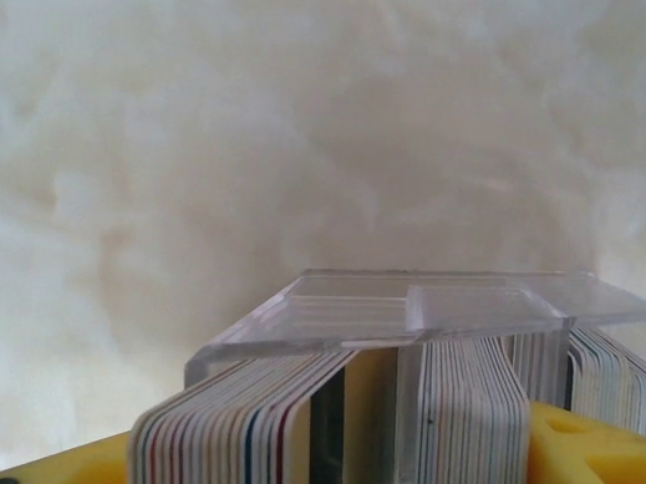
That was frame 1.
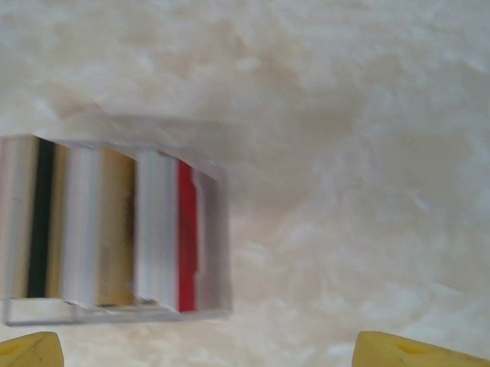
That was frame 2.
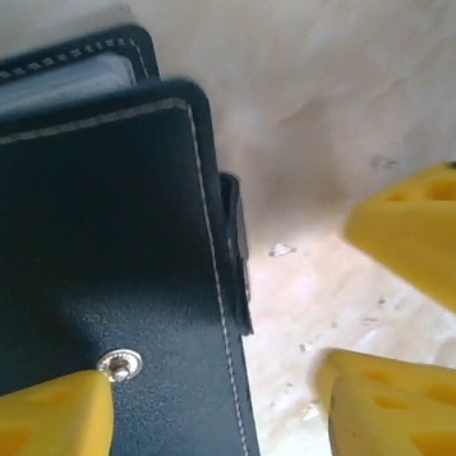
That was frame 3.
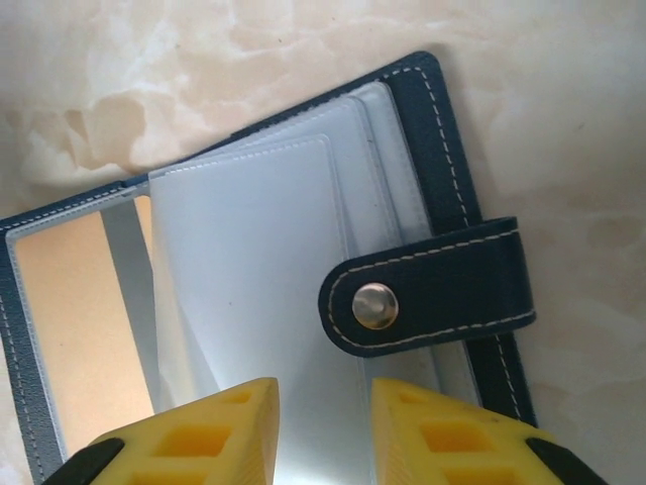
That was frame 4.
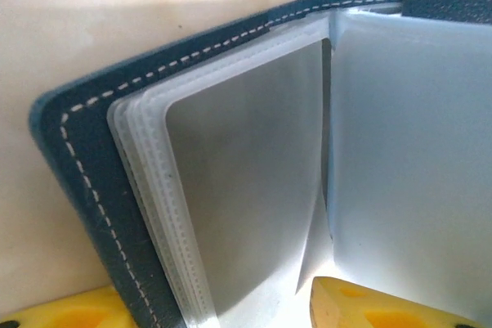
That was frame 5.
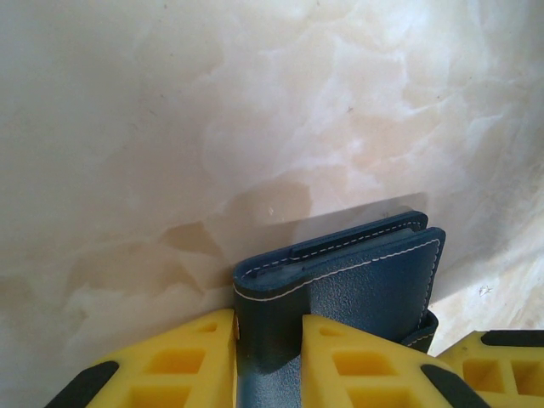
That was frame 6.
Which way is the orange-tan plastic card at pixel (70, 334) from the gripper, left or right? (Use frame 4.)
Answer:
left
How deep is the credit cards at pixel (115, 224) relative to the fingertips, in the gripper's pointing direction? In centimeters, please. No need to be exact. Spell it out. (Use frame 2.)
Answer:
ten centimetres
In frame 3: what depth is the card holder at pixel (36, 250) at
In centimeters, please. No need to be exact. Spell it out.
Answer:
nine centimetres
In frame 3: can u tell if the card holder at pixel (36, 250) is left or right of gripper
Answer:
left
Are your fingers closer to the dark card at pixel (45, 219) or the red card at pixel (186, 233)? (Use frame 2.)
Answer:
the red card
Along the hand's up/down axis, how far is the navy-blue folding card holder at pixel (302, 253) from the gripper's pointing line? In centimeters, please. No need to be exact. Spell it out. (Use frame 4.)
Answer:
up three centimetres
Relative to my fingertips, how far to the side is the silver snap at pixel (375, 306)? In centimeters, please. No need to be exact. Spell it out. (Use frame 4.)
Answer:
right one centimetre
